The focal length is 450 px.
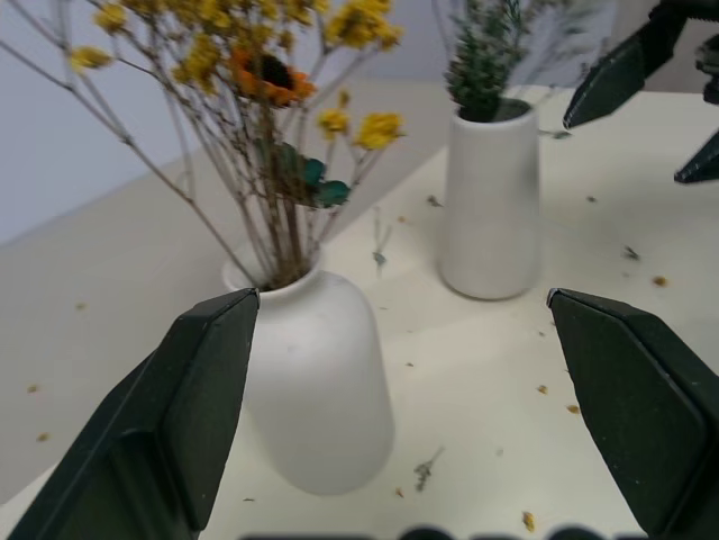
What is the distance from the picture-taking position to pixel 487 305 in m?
0.339

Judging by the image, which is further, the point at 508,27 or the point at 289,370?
the point at 508,27

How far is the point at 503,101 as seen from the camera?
294 mm

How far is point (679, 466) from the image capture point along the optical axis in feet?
0.206

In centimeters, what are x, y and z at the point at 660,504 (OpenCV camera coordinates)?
(4.6, 3.6, 6.7)

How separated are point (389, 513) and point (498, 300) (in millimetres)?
177

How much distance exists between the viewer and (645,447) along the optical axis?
0.070 meters

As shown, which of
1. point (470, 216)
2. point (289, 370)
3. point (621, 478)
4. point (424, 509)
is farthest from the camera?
point (470, 216)

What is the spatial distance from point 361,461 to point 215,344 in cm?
18.3

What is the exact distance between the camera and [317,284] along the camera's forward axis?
0.192 m

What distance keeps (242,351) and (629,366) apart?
0.071 meters

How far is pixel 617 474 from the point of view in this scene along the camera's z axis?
0.078m

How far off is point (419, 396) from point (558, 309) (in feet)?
0.651

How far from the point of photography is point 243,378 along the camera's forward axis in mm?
90

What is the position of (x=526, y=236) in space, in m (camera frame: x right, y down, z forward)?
(0.118, -0.026, 0.312)

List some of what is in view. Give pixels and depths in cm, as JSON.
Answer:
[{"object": "cylinder vase", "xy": [491, 200], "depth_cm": 29.4}]

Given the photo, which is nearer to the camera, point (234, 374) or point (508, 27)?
point (234, 374)

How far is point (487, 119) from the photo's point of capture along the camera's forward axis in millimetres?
292
